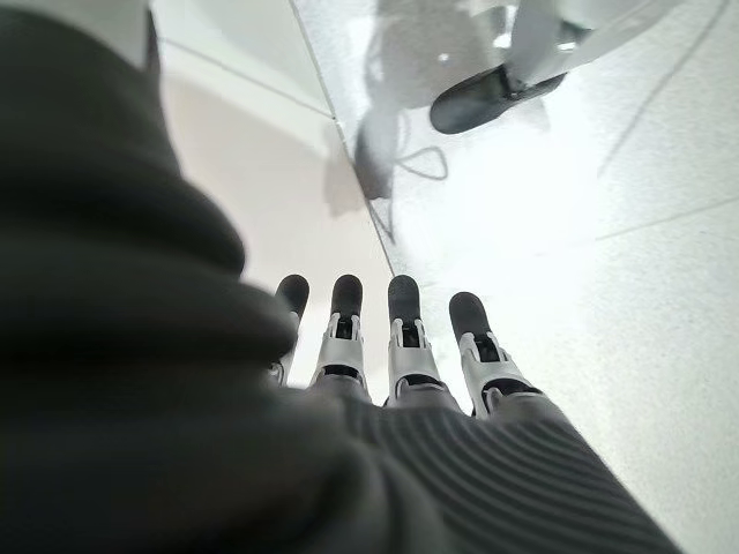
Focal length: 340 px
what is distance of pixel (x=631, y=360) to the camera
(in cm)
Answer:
52.1 cm
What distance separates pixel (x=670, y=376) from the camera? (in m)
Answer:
0.510 m
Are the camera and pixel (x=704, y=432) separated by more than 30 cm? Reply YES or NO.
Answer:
YES
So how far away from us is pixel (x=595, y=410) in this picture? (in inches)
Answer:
21.7 in
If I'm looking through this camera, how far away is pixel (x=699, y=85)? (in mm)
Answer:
427 mm
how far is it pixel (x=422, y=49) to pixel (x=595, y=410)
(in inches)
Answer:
24.7 in
